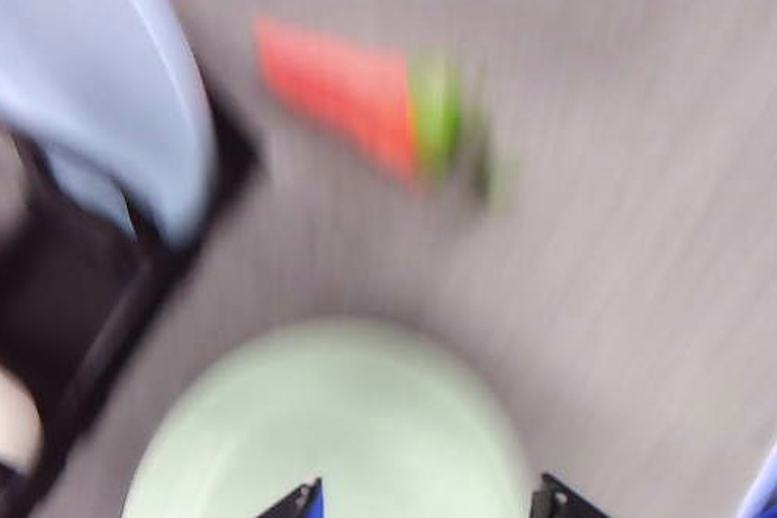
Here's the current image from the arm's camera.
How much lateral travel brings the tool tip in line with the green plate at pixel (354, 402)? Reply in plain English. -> I need to move sideways to line up with the green plate at pixel (354, 402), and the move is 38 mm to the left.
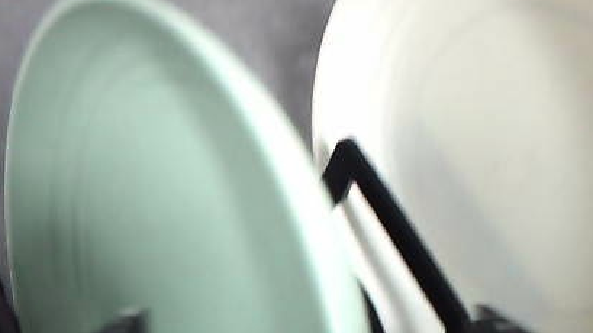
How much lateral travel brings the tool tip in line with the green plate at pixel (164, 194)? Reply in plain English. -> I need to move sideways to line up with the green plate at pixel (164, 194), and the move is 46 mm to the left.
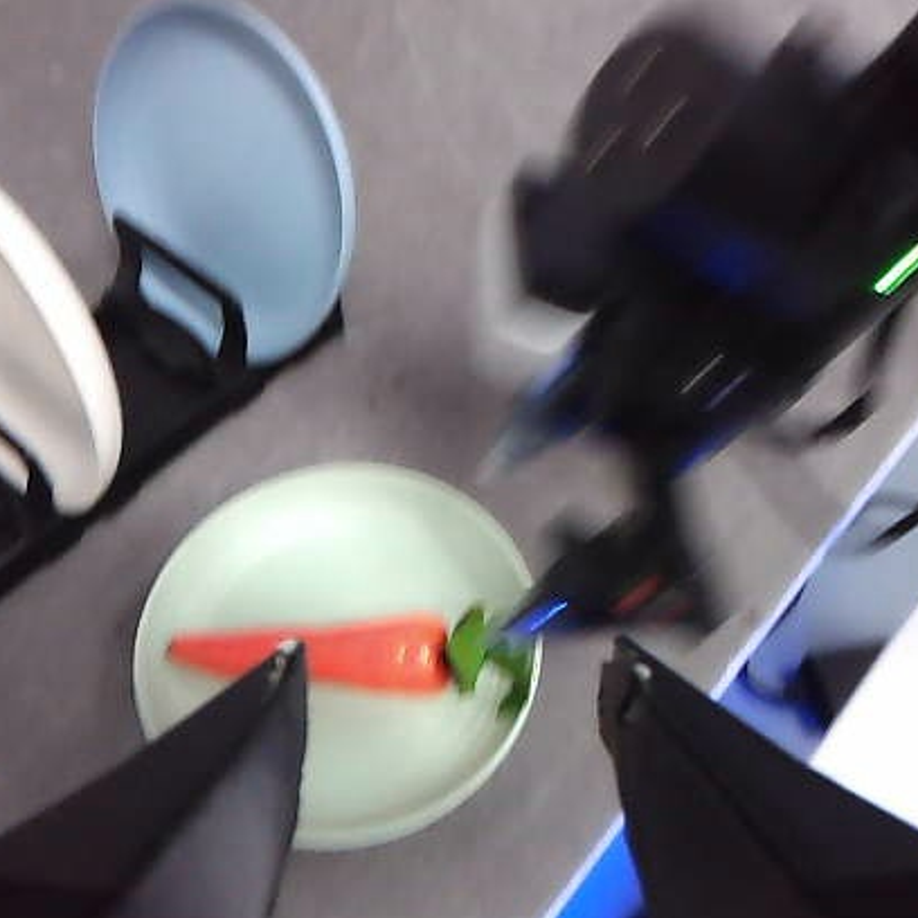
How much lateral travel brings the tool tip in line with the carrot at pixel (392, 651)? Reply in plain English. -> I need to move sideways to line up with the carrot at pixel (392, 651), and the move is 31 mm to the left.
